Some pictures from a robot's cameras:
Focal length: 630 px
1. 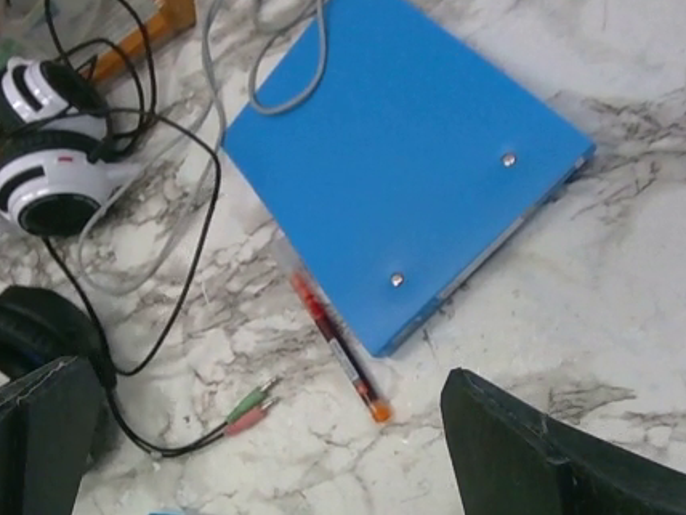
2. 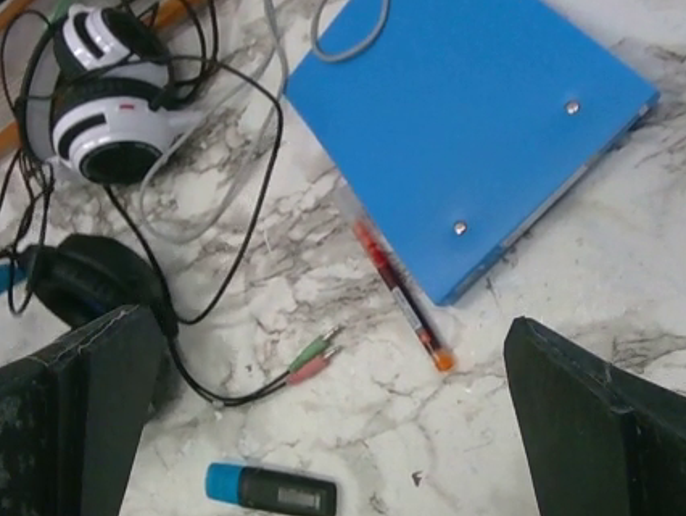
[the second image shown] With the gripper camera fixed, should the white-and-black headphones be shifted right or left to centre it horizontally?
right
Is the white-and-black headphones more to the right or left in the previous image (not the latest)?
left
